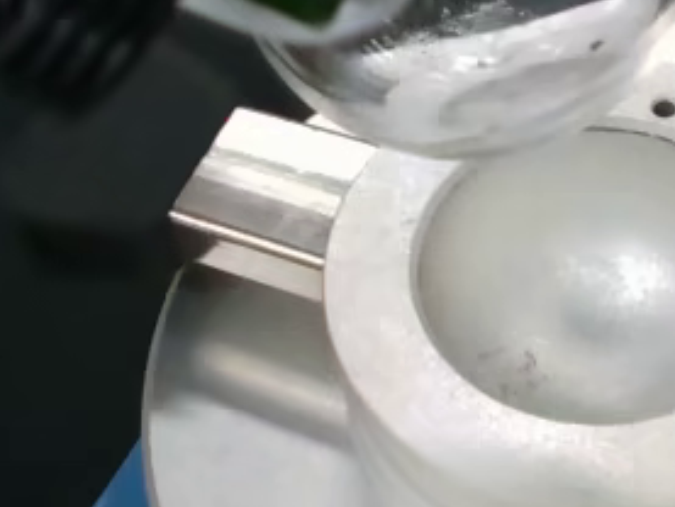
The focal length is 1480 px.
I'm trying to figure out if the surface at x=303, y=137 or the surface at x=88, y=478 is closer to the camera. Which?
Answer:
surface at x=303, y=137
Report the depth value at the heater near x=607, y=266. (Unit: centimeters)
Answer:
22.5
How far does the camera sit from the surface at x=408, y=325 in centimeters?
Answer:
20.9
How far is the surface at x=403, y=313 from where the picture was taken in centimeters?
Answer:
21.0
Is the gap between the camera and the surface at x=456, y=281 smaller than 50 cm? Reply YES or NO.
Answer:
YES
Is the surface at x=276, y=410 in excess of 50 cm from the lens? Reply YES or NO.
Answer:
NO
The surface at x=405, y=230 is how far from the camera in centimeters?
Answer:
21.9
